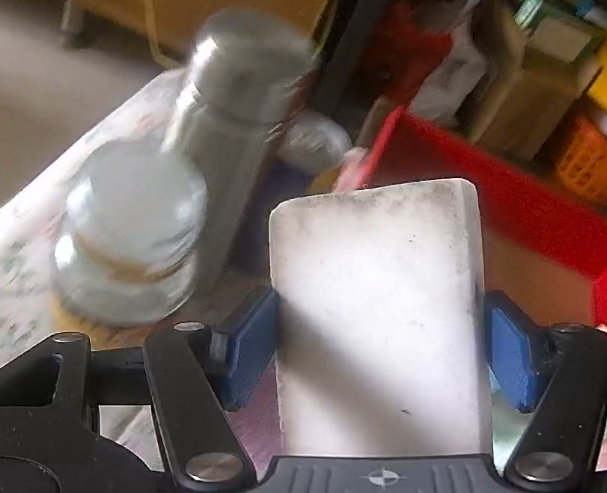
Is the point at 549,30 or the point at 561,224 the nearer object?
the point at 561,224

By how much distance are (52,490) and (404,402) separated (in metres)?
0.09

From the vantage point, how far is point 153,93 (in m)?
0.49

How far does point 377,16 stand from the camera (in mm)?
701

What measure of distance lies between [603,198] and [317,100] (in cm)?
54.2

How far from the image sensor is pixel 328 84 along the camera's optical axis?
2.581ft

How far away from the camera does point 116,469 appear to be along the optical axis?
6.4cm

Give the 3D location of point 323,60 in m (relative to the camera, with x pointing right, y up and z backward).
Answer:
(0.026, 0.268, -0.783)

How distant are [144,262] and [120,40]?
2.828ft

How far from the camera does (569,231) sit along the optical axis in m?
0.51

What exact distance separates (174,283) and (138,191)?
0.164 ft

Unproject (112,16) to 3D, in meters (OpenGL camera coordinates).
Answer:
(-0.318, 0.355, -0.811)

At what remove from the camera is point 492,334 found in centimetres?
12.3

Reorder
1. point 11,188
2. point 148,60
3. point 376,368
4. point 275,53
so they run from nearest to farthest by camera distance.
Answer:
point 376,368 → point 275,53 → point 11,188 → point 148,60

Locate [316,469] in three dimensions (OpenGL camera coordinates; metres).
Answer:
(0.001, -0.027, -0.065)

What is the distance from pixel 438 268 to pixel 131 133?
0.39 metres

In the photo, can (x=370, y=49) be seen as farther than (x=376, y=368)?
Yes

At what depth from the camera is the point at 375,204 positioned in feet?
0.44

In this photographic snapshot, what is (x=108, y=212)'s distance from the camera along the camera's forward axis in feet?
0.78

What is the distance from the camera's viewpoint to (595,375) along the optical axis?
8.0 cm

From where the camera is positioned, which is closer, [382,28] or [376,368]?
[376,368]

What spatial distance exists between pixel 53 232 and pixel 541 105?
2.461 ft

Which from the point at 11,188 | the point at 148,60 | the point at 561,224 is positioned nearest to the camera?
the point at 561,224
